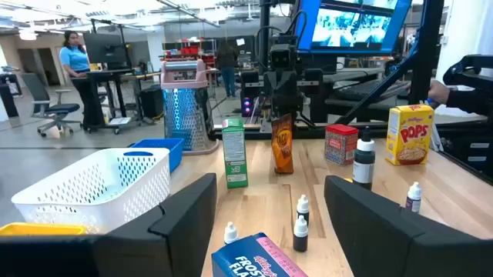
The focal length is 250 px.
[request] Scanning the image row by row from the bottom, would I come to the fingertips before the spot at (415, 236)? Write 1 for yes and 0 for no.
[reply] 0
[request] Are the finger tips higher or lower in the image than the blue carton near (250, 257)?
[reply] higher
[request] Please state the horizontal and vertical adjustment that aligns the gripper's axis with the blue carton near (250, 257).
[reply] left 0.9 cm and down 7.0 cm
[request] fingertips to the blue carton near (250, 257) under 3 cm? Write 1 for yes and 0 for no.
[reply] 0
